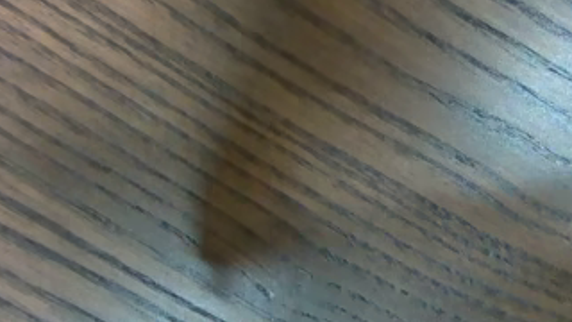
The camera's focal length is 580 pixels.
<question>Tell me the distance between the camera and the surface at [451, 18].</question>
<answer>Approx. 4.3 inches</answer>
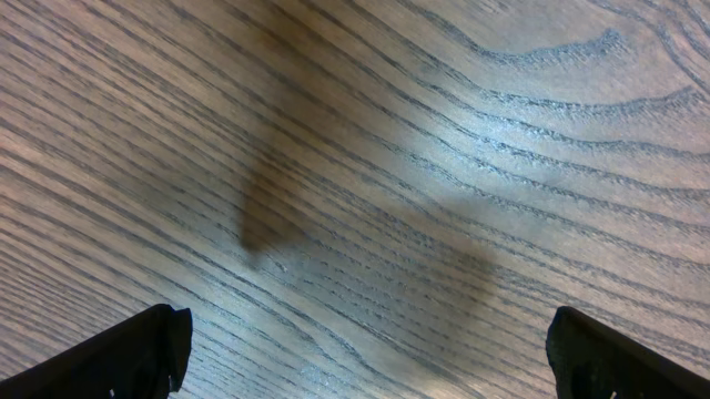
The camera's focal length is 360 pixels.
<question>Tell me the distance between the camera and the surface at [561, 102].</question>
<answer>Approx. 4.4 inches</answer>
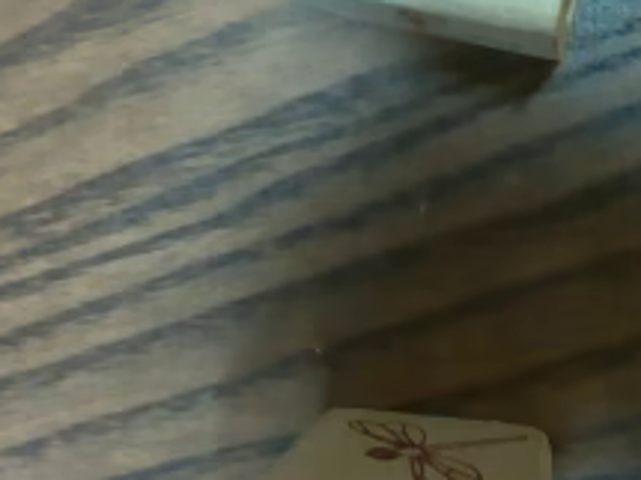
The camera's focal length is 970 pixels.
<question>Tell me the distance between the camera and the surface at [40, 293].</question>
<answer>Approx. 5.4 inches</answer>
